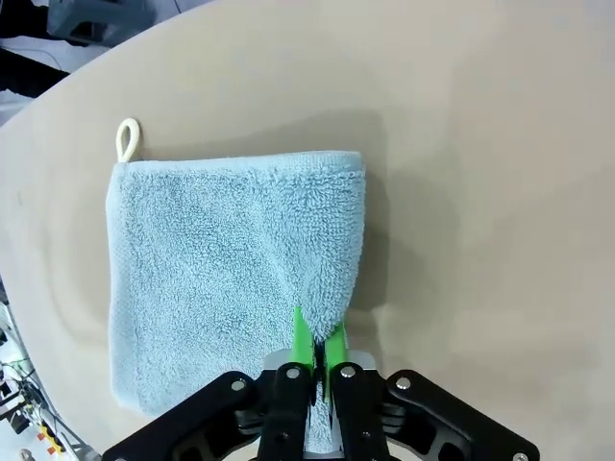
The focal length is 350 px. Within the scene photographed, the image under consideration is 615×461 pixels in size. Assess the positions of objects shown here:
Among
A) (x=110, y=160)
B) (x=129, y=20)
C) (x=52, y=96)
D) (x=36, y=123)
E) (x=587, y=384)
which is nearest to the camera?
(x=587, y=384)

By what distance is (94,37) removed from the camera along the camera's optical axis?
1.241 m

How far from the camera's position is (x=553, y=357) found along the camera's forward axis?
0.422 feet

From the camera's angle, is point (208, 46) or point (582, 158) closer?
point (582, 158)

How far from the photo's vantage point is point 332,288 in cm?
13.1

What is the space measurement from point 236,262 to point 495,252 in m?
0.115

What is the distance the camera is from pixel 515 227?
0.125 metres

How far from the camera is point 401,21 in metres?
0.121

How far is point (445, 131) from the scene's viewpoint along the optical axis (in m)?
0.128

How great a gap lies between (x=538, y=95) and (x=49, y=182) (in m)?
0.384

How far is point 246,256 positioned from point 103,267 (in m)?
0.179

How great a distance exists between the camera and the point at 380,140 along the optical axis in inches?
5.52

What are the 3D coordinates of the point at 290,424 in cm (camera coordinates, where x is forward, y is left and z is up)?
(8.3, 0.5, -4.9)

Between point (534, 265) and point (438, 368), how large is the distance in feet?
0.225

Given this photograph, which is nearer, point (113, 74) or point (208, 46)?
point (208, 46)

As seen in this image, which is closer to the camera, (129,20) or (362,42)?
(362,42)

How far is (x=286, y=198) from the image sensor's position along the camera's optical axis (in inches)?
5.21

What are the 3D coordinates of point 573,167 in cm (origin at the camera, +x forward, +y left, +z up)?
(10.8, -10.5, 2.8)

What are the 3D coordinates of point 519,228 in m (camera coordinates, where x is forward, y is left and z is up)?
(0.124, -0.086, 0.004)

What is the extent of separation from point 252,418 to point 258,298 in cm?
7.0

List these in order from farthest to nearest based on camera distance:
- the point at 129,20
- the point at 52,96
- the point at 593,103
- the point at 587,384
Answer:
the point at 129,20 > the point at 52,96 > the point at 587,384 > the point at 593,103

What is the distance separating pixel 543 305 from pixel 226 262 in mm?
147

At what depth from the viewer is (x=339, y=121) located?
0.145 meters
